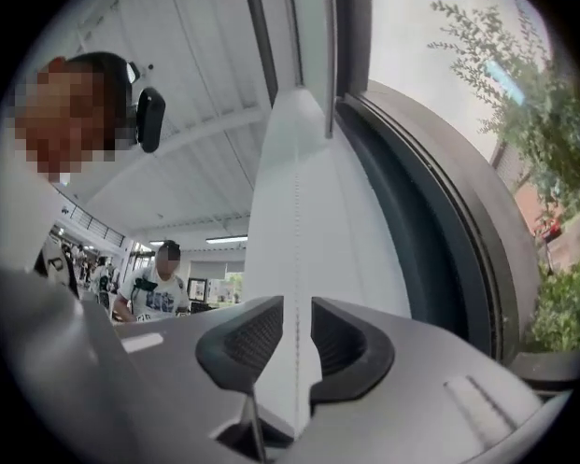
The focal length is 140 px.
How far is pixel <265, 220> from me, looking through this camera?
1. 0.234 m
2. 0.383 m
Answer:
1
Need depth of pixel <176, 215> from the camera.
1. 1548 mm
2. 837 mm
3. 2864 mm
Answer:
3
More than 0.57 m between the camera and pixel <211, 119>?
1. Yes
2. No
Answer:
1
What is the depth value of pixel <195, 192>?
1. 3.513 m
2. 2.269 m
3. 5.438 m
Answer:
2
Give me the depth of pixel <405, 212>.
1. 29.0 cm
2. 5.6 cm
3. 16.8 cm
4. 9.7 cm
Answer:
3
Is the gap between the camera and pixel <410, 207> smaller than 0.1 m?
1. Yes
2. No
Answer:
2
